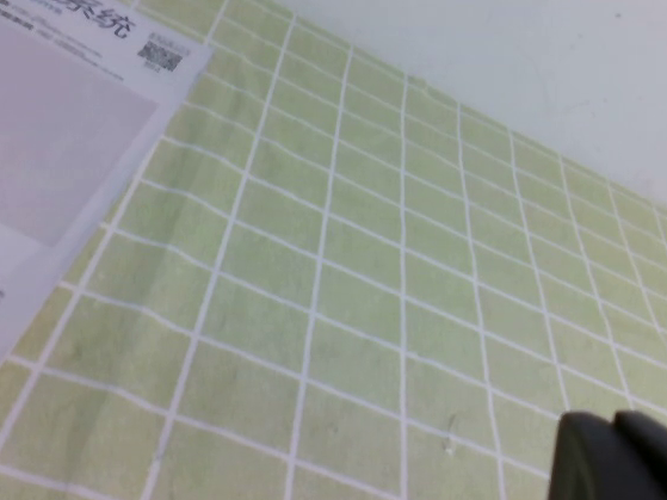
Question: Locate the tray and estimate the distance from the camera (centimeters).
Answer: Not found

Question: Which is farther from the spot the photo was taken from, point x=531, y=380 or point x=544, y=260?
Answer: point x=544, y=260

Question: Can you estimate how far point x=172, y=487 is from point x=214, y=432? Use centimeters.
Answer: 2.9

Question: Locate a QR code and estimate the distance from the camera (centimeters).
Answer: x=161, y=55, 42.9 cm

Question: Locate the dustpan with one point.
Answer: Dustpan not visible

